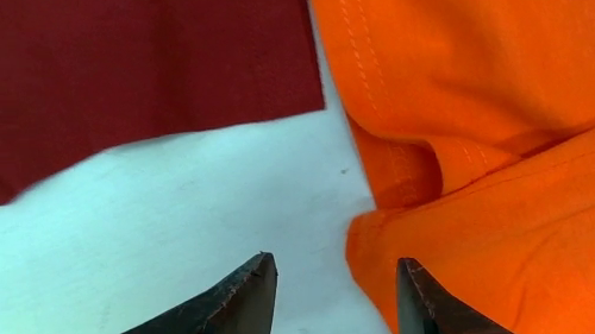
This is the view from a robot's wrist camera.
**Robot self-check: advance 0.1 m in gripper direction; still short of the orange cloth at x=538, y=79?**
No.

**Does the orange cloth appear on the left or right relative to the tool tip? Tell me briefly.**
My answer: right.

